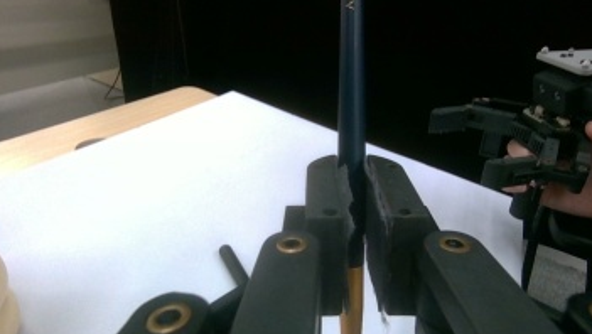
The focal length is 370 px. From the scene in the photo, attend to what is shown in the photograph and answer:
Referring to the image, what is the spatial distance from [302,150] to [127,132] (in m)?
0.232

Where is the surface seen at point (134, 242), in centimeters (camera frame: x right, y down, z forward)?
(-14.3, 6.7, 33.2)

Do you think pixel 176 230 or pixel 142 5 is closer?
pixel 176 230

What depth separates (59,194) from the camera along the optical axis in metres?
0.369

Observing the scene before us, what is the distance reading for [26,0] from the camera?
1.329 meters

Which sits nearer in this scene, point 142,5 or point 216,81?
point 142,5

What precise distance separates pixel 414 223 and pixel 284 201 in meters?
0.344

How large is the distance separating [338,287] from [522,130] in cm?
32.3

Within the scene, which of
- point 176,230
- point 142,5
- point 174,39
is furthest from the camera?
point 174,39

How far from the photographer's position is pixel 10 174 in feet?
1.249

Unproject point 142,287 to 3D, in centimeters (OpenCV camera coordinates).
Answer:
(-12.0, 9.5, 29.4)

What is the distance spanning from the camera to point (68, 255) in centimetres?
30.9

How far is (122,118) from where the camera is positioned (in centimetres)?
55.2

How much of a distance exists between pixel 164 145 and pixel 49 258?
0.654 feet

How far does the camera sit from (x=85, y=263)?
304 mm

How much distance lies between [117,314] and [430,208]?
347 mm

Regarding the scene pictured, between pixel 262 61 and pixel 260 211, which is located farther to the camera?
pixel 262 61

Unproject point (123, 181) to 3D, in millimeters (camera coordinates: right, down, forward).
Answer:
(-184, 15, 400)

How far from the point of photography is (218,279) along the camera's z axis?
0.311 metres

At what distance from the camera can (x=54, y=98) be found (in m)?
1.750

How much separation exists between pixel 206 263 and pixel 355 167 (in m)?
0.263

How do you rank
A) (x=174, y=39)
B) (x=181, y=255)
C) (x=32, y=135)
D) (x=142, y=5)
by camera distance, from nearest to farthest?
(x=181, y=255)
(x=32, y=135)
(x=142, y=5)
(x=174, y=39)

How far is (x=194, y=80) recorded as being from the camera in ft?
4.981
